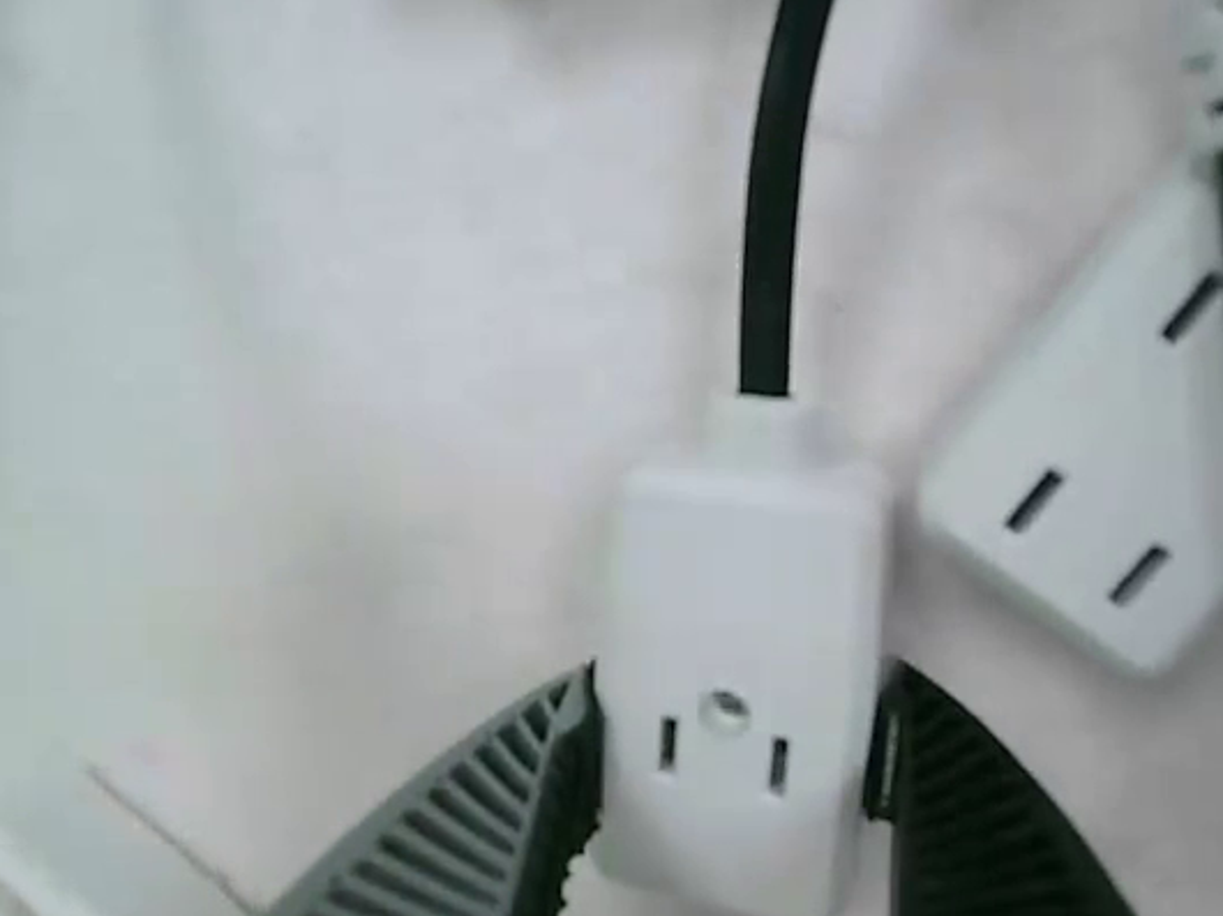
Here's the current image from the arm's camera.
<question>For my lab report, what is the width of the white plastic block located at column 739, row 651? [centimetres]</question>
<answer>2.8</answer>
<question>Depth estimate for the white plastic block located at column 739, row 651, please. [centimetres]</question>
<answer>10.4</answer>
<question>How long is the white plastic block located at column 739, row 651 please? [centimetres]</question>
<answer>5.3</answer>
